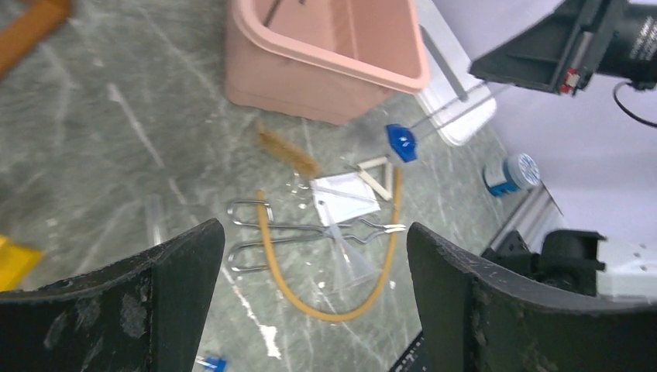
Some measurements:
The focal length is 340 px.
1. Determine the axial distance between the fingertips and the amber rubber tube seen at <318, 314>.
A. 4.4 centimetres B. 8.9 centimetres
A
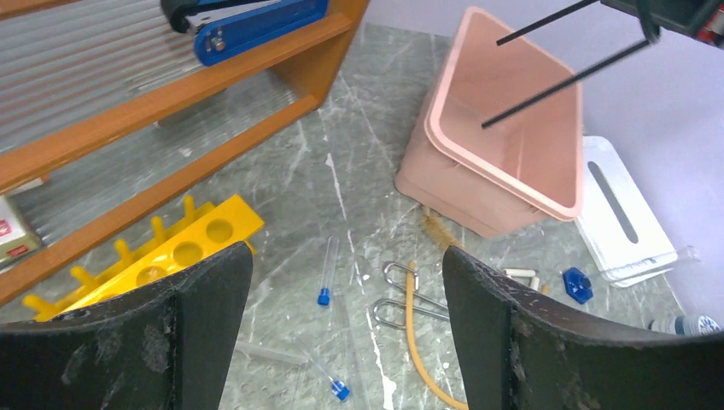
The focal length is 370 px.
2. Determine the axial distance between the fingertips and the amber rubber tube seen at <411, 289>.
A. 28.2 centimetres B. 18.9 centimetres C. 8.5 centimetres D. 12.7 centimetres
D
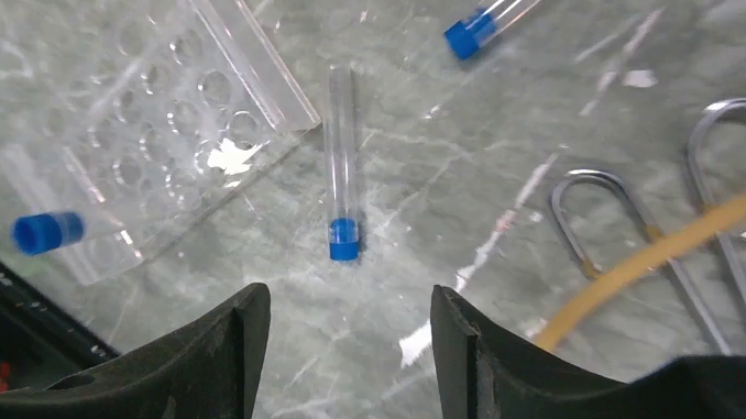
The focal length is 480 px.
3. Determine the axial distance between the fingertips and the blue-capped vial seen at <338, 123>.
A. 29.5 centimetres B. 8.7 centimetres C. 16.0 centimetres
B
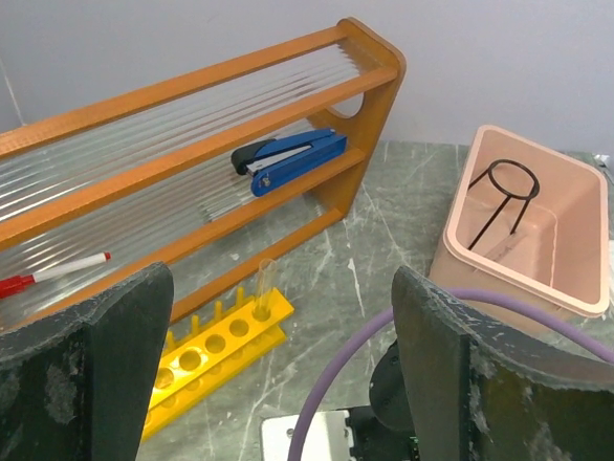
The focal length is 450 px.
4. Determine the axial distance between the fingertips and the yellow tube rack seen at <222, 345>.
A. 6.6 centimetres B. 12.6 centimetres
B
